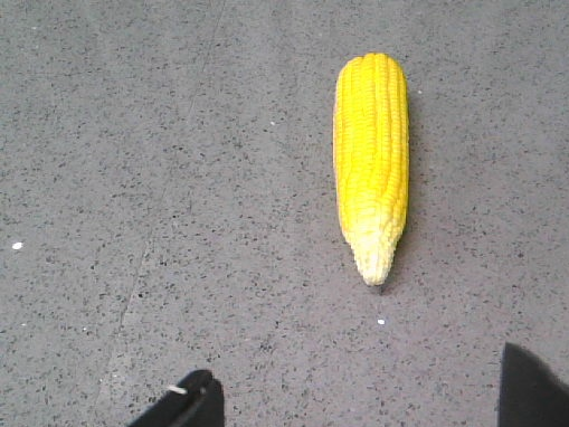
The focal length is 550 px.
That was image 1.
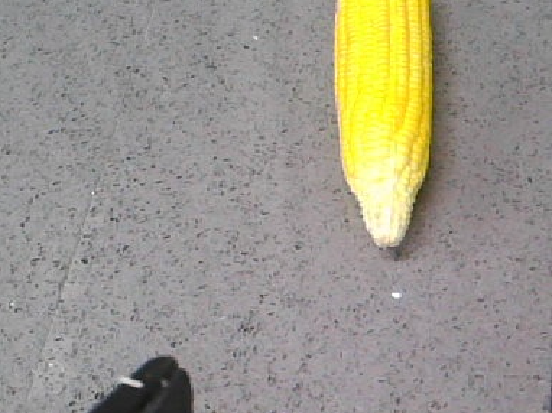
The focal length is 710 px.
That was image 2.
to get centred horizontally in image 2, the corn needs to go left.
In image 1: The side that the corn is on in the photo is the right.
